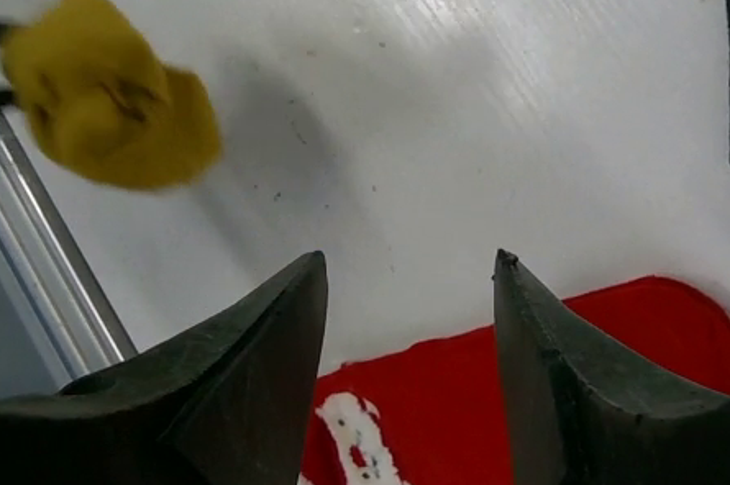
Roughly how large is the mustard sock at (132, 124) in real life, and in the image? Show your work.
Real span ≈ 8.1 cm
Opposite edges: (20, 28), (194, 178)
Apparent span = √((194 − 20)² + (178 − 28)²) = 230 px
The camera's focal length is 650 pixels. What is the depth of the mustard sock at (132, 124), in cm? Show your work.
Depth = focal length × real span / apparent span = 650 × 8.1 / 230 = 22.9 cm
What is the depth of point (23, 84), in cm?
22.1
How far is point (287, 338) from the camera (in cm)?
10.9
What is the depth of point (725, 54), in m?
0.223
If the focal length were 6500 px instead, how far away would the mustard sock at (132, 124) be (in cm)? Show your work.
Depth = focal length × real span / apparent span = 6500 × 8.1 / 230 = 228.9 cm
